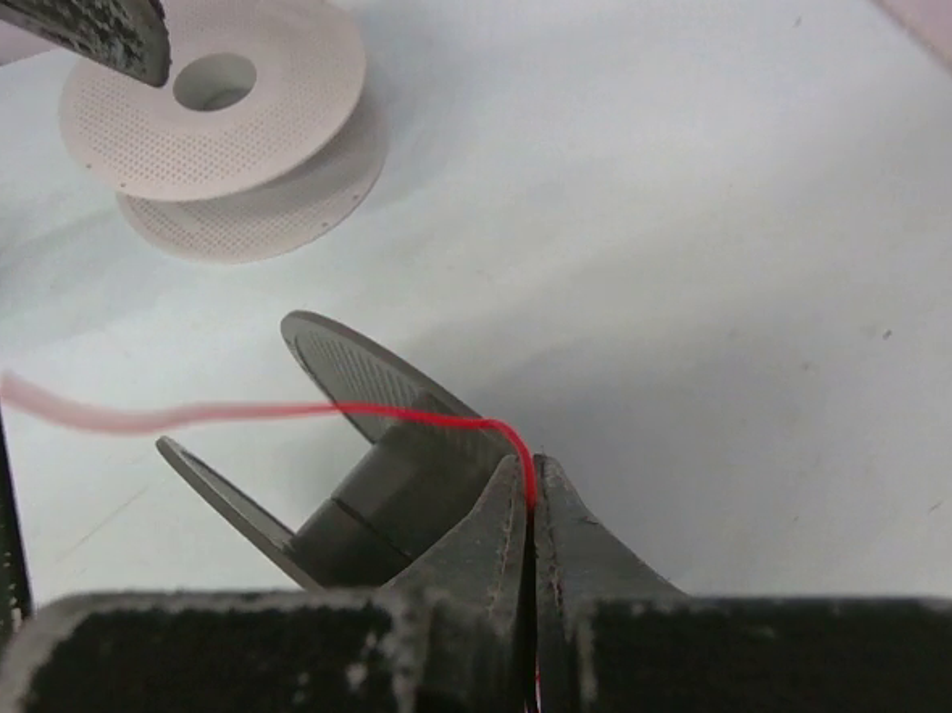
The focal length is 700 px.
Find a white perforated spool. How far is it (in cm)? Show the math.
Location: (244, 226)
Edges: (153, 243), (384, 151)
Apparent span = √((384 - 153)² + (243 - 151)²) = 249 px
Physical span ≈ 17.2 cm
Depth = focal length × physical span / apparent span = 700 × 17.2 / 249 = 48.4 cm
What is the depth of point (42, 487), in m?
0.404
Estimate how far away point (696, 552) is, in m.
0.376
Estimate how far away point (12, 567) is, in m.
0.382
